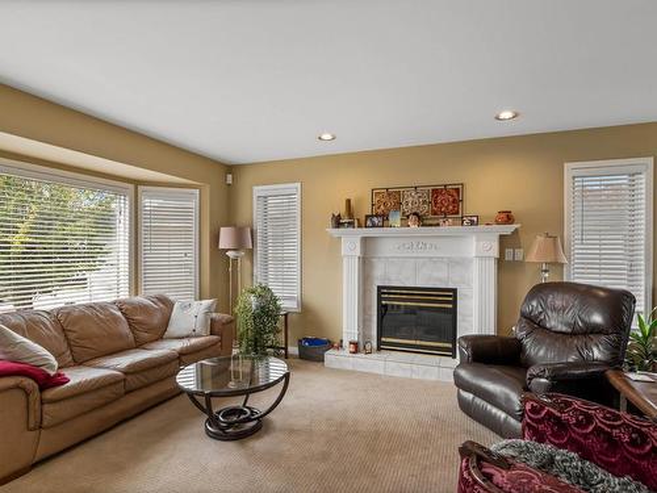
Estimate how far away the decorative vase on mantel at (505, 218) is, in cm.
386.9
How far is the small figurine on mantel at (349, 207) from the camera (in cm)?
452.3
